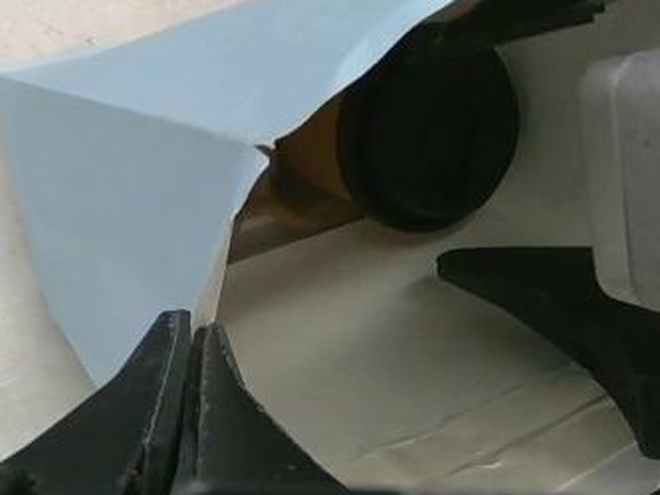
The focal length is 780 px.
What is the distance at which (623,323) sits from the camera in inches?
8.30

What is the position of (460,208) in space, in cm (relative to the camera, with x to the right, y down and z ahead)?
(5.1, -1.5, 32.1)

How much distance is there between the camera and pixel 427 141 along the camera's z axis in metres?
0.312

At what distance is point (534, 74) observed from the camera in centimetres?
31.2

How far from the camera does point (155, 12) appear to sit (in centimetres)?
44.3

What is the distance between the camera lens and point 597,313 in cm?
22.2

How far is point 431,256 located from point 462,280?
0.065 meters

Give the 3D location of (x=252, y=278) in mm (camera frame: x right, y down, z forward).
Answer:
(-36, 14, 363)

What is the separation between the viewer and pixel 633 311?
21.2 cm

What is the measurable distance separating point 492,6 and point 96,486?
0.200 meters

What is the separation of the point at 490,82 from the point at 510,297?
0.095 m

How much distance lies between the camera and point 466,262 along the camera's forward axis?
286mm

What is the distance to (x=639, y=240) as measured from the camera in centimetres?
13.4

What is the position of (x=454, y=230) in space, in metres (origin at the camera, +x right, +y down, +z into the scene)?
(0.053, -0.007, 0.349)

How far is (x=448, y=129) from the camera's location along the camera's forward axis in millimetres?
313
